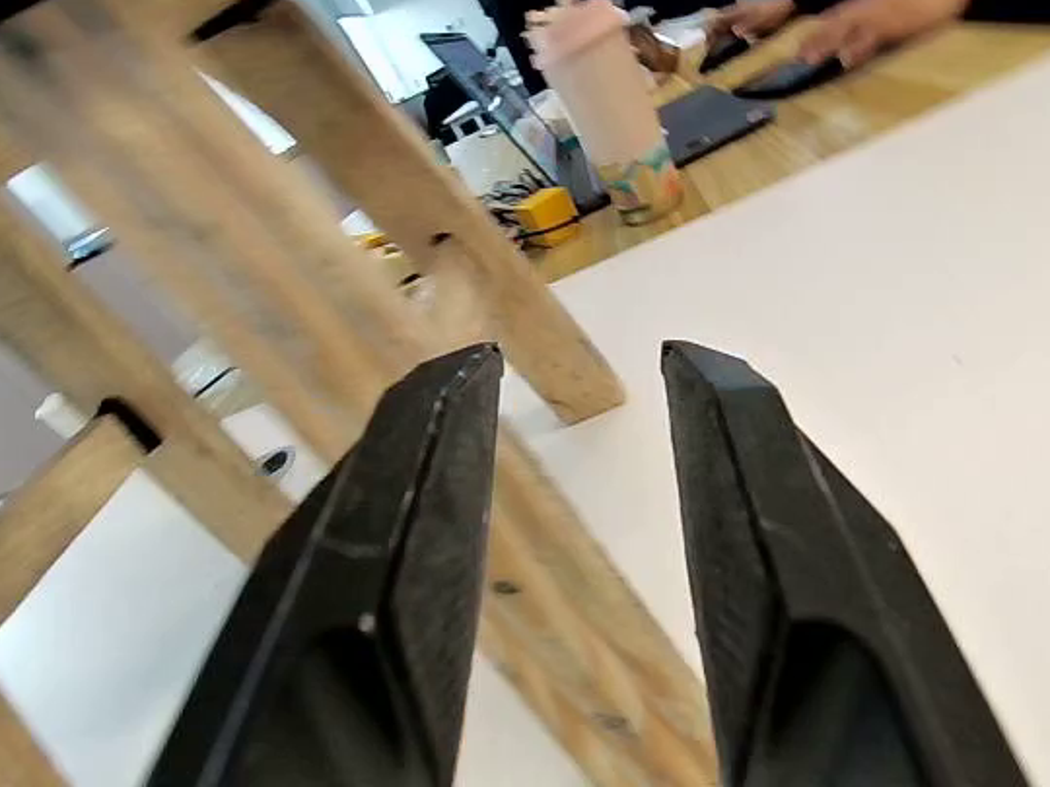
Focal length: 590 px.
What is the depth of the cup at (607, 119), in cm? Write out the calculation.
Actual span ≈ 18.5 cm
Opposite edges: (568, 7), (644, 221)
Span in the image = √((644 - 568)² + (221 - 7)²) = 227 px
Depth = focal length × actual span / span in the image = 590 × 18.5 / 227 = 48.1 cm
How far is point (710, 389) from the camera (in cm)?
7.4
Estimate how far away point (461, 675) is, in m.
0.071
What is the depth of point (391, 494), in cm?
6.1
